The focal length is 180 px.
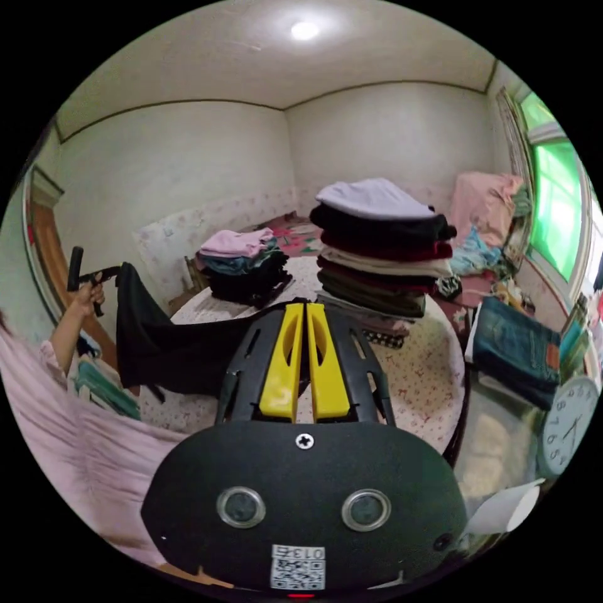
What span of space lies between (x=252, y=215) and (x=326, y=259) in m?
2.590

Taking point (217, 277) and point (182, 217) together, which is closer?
point (217, 277)

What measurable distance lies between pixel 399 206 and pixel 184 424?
84.8 centimetres

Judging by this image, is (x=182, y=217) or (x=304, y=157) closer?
(x=182, y=217)

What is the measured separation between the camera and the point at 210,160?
1686 mm

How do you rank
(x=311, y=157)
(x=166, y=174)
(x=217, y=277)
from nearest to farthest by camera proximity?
(x=217, y=277) → (x=166, y=174) → (x=311, y=157)

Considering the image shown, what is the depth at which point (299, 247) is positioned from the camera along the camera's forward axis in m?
1.749

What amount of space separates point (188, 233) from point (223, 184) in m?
0.870

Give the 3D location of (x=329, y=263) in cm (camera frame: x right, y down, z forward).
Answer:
(8.8, -12.7, 51.2)

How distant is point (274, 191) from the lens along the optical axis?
2733 mm

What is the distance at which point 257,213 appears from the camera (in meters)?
2.633

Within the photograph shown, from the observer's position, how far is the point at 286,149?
2.572 m

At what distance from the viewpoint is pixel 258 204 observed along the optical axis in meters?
2.581

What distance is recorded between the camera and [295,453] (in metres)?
0.042

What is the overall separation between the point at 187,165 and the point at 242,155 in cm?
91.1

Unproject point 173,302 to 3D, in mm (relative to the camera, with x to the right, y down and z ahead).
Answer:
(-1584, -43, 1864)

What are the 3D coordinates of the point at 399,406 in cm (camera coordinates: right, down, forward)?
(26.7, 26.9, 38.0)

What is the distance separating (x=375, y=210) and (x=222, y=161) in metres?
2.632

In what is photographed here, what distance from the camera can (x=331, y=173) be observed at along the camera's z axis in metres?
2.518

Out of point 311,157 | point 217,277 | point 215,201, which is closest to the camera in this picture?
point 217,277

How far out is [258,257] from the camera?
0.781m

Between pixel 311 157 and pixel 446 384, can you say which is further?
pixel 311 157

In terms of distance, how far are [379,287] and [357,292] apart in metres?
0.069
